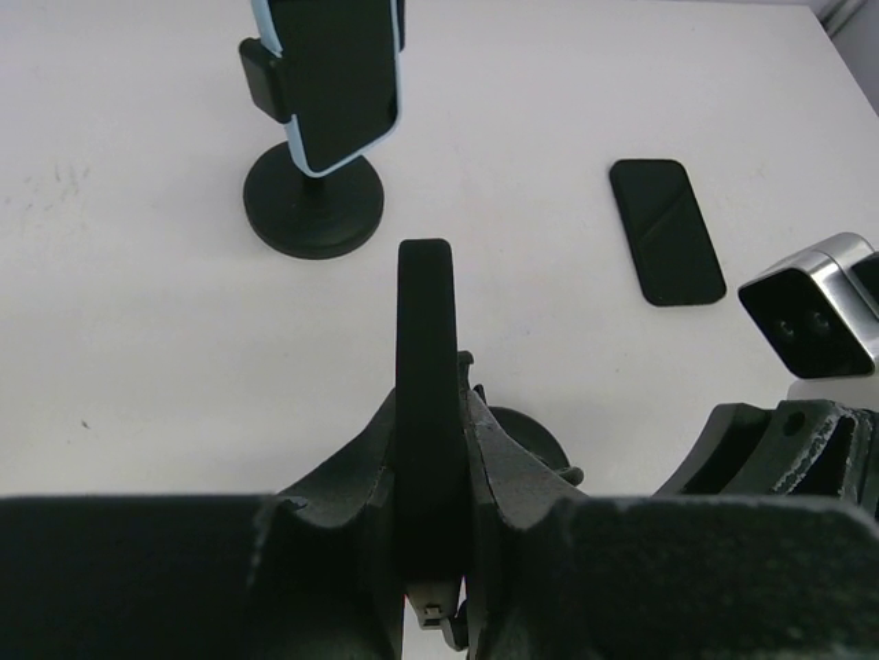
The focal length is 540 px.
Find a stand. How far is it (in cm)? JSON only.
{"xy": [309, 219], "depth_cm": 41.9}
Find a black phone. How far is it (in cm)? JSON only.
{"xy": [664, 223], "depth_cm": 48.6}
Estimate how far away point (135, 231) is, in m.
0.41
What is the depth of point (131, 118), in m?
0.45
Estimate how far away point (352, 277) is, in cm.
42.4
